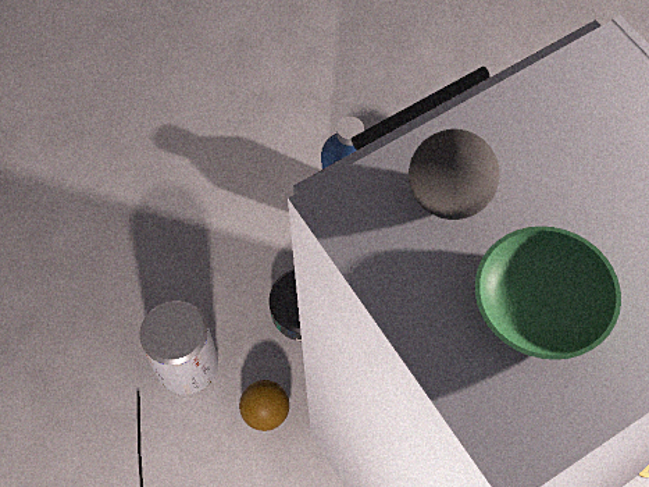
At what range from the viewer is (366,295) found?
24.41 inches

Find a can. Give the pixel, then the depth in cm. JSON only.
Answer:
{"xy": [179, 347], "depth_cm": 107.5}

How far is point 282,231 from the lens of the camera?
1260 millimetres

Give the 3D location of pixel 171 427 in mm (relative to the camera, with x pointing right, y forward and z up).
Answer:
(-174, 1149, -210)

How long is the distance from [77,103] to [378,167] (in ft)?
2.606

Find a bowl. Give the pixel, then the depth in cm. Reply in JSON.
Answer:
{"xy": [548, 292], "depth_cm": 61.5}

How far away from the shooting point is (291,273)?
1.195 metres

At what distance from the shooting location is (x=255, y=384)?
1119 millimetres

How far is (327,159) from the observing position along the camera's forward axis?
1146 millimetres

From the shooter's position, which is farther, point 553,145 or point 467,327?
point 553,145

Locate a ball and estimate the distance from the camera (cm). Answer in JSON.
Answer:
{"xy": [264, 405], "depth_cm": 110.1}

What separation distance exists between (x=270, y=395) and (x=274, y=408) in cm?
1.4

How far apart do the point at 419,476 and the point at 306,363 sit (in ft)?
0.717

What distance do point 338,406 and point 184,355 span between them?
0.812 ft

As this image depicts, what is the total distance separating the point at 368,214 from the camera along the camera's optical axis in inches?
25.43

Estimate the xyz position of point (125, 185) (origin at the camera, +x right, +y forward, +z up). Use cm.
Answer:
(-25.6, 129.3, 7.4)

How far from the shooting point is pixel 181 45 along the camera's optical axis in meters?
1.393

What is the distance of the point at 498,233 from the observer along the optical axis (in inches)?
25.14
